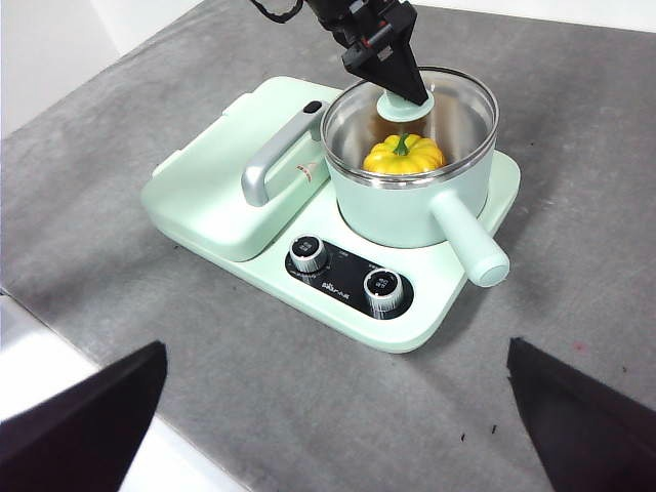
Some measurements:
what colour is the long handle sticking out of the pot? pale mint green
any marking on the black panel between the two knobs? Yes, there's small white logo-style lettering on it.
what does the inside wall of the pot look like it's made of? It looks like shiny stainless steel.
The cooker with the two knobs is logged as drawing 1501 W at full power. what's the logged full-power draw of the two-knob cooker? 1501 W
Distance to pixel column 23, row 232 exceeds distance to pixel column 436, row 358 by how much, in mm? Just the number. 210
